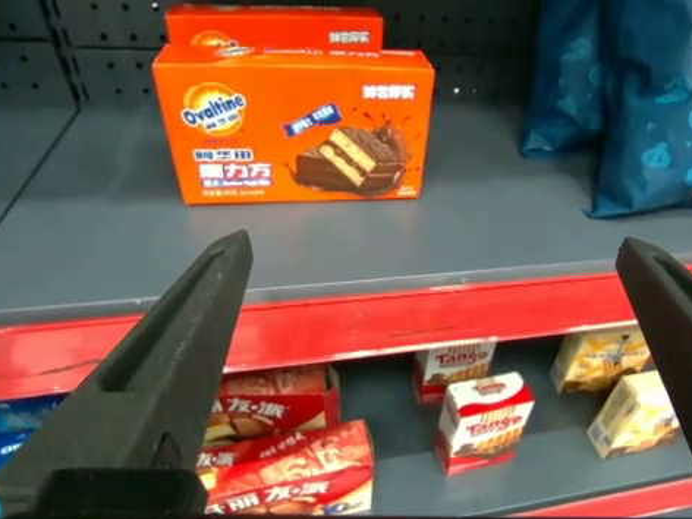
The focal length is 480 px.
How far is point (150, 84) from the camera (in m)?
0.47
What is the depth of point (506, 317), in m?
0.33
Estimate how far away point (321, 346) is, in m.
0.30
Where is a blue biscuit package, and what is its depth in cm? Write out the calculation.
Location: (563, 116)
Opposite edges: (534, 78), (601, 78)
Size in pixels = 601 − 534 = 67 px
Actual size ≈ 6.3 cm
Distance from the camera = focal length × actual size ÷ size in pixels = 480 × 6.3 ÷ 67 = 45.1 cm
